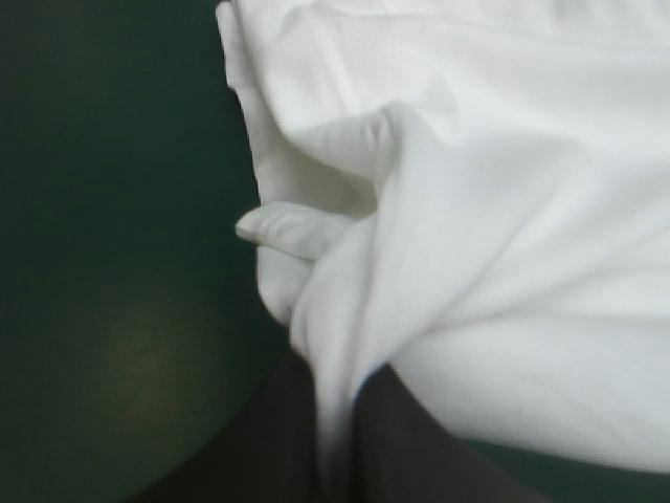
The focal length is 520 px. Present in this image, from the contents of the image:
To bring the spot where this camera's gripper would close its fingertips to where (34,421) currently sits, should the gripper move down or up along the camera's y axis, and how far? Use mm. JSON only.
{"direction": "down", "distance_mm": 67}

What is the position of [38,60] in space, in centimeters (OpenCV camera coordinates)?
(-15.0, -8.5, 26.8)

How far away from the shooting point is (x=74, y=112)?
264 mm

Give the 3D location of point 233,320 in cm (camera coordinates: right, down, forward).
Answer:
(-4.8, 4.7, 25.5)

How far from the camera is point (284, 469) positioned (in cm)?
6.5

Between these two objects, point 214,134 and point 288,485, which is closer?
point 288,485

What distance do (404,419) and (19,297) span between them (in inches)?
9.88

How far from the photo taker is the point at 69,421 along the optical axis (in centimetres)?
26.1

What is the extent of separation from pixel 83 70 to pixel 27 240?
91mm

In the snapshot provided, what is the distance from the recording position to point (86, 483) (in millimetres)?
259

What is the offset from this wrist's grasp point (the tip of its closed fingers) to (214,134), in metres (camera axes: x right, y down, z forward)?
(-0.060, -0.077, 0.139)

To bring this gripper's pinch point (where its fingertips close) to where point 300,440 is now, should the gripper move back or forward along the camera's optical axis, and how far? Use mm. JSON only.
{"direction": "back", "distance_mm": 47}

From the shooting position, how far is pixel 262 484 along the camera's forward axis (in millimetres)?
61

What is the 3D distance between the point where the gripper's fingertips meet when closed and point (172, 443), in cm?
17.5

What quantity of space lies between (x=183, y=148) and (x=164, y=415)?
133 mm

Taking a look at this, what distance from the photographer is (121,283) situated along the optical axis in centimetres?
26.1

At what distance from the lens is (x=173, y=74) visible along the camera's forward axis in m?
0.262

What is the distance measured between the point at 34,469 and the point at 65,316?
7.8cm

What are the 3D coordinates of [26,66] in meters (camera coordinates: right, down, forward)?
(-0.156, -0.082, 0.268)

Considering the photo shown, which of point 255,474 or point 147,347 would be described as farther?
point 147,347

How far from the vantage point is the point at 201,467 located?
65mm

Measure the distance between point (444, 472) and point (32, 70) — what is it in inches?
11.21

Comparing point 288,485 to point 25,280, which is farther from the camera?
point 25,280

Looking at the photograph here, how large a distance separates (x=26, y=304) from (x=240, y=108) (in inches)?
5.76

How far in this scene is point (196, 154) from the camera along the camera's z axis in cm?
26.0
